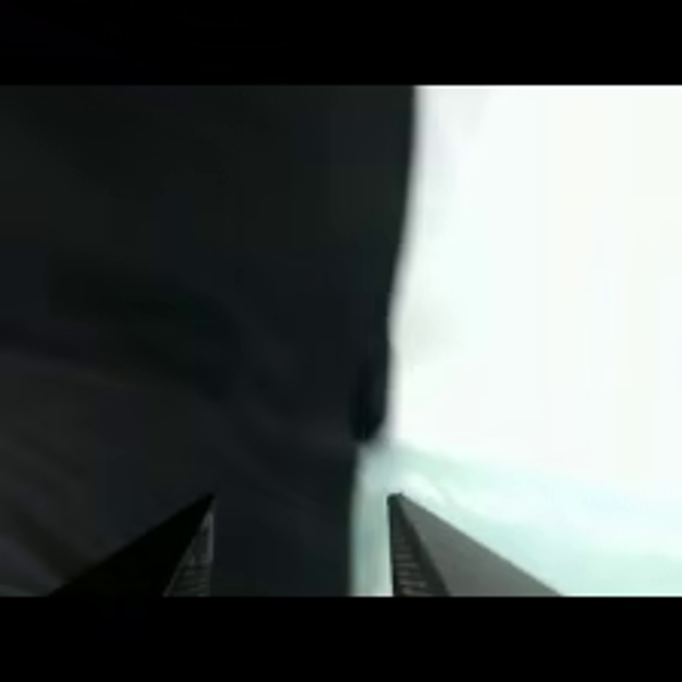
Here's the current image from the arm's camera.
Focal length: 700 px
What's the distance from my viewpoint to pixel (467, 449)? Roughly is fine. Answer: Maybe 24 centimeters.
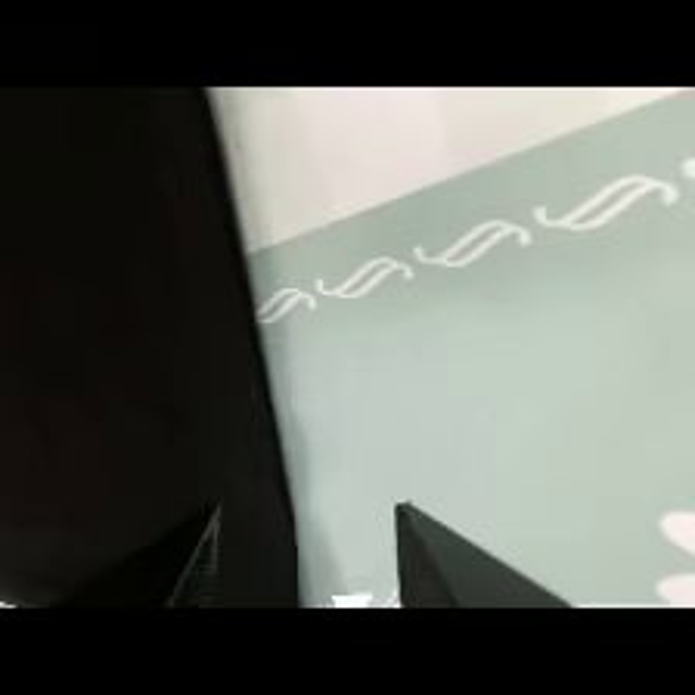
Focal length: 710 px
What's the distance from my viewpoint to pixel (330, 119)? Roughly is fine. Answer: Maybe 22 centimeters.
